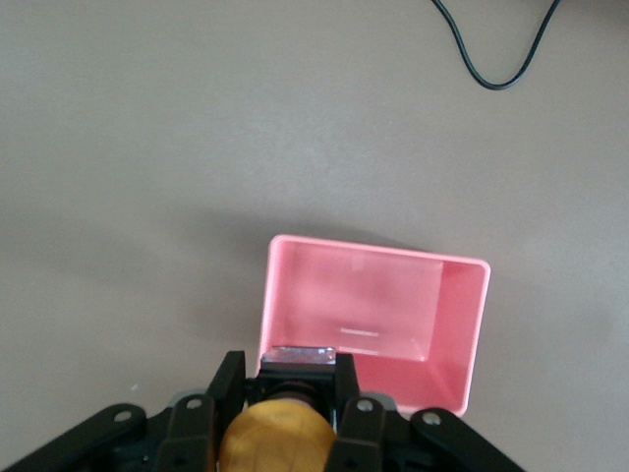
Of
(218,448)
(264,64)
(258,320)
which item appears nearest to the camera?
(218,448)

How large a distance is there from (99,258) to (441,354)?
29.4 cm

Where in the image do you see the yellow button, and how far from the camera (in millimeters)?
(276, 437), 115 millimeters

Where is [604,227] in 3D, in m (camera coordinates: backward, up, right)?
(-0.310, 0.008, 0.237)

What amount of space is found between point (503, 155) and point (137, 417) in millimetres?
307

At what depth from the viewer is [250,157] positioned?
311 millimetres

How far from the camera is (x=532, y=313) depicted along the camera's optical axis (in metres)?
0.32

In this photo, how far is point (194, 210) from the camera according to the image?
0.32 m

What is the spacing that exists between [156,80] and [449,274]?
283 mm

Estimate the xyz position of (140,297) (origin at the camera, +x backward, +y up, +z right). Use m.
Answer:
(-0.325, -0.051, -0.152)

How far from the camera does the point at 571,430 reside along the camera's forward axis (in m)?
0.33

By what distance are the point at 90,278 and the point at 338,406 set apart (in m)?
0.28

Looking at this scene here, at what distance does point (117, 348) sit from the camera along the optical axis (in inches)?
12.98

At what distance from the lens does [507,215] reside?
0.31 meters

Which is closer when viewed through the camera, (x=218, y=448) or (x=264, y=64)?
(x=218, y=448)

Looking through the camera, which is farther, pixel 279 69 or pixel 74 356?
pixel 74 356

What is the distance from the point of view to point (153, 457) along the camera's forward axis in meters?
0.10

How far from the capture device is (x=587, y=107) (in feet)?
0.99
